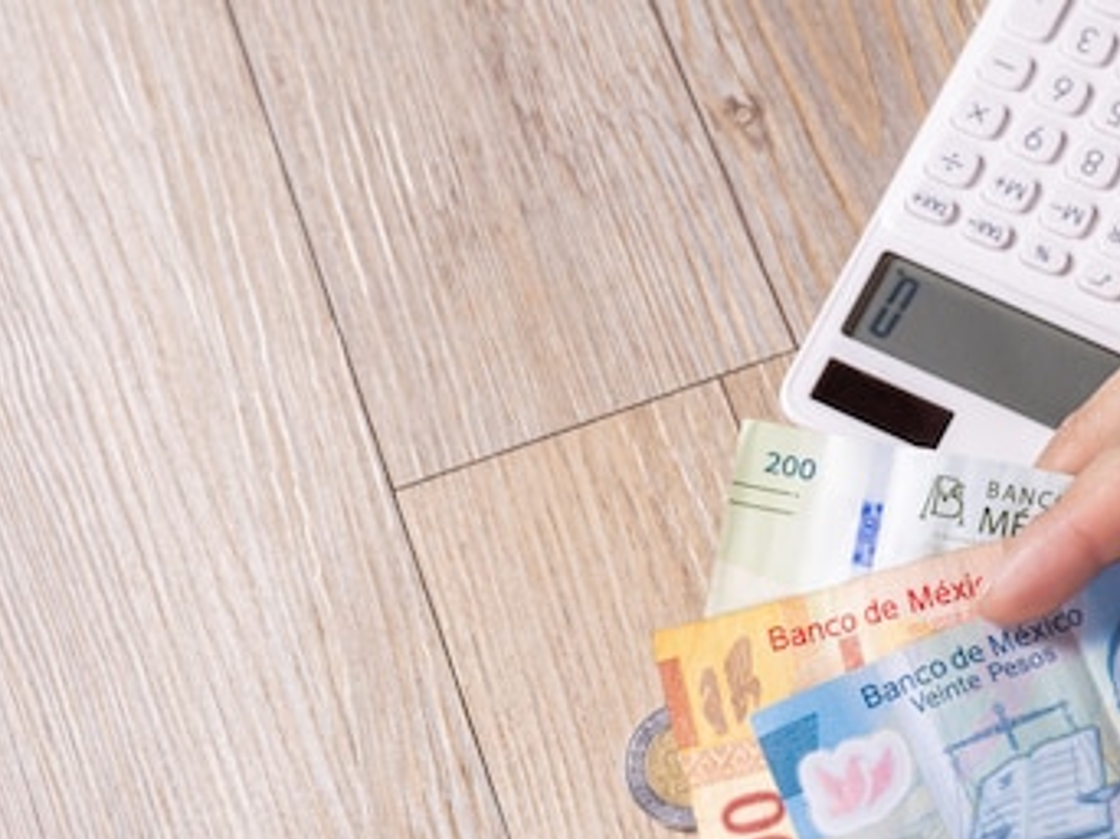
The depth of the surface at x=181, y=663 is 21.2 inches.
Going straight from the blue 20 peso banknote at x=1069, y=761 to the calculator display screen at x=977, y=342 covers 3.4 inches.
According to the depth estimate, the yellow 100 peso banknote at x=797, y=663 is 20.0 inches from the camera.
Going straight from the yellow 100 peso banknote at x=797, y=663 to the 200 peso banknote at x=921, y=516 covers 1.4 inches.
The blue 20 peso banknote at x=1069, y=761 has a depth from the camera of 19.6 inches.
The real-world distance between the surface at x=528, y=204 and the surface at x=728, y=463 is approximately 2.6 inches.
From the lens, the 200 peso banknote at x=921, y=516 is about 20.2 inches away.
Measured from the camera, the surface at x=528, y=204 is 21.6 inches away.
